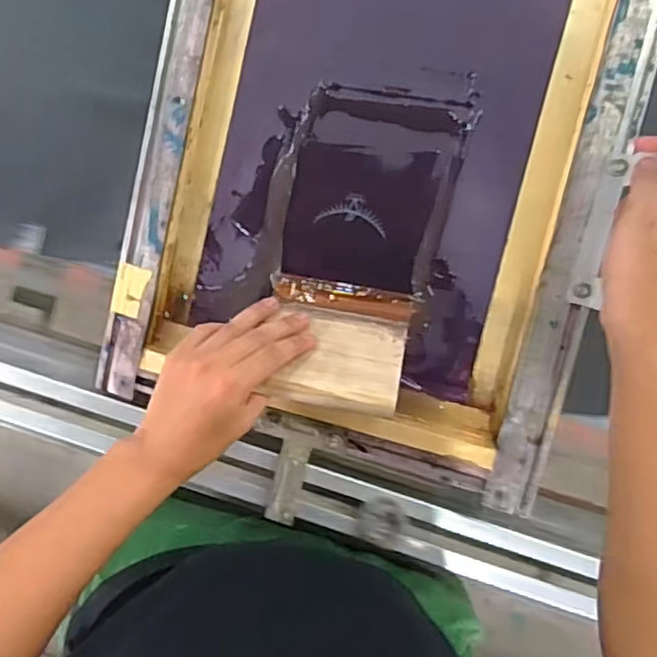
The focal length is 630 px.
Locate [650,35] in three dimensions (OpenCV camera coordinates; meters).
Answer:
(0.238, -0.220, 0.480)

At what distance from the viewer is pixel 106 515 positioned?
43.2cm

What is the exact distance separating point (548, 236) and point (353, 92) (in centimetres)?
20.3

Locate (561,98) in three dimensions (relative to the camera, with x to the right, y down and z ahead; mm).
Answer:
(186, -187, 515)

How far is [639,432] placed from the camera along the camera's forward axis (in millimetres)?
422

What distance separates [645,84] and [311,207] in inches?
10.78

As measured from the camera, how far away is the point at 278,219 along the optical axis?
0.563 m

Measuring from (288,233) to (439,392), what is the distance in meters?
0.193

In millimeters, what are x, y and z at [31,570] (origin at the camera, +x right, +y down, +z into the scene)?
(-191, 154, 398)

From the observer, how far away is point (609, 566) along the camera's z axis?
42.9 centimetres

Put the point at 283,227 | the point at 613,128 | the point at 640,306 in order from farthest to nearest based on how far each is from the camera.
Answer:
the point at 283,227, the point at 613,128, the point at 640,306

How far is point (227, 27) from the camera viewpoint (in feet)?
1.806

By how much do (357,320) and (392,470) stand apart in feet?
0.438

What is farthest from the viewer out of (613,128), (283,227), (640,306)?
(283,227)

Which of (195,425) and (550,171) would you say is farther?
(550,171)

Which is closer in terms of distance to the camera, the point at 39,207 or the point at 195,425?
the point at 195,425

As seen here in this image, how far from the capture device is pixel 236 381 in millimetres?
455

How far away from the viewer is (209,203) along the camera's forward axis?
0.572 metres

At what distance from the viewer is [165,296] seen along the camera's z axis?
0.591 meters

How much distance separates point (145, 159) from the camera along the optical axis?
553 millimetres

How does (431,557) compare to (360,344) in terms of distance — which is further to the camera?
(431,557)

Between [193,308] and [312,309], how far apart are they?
12.4 cm

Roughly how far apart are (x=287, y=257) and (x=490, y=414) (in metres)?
0.223
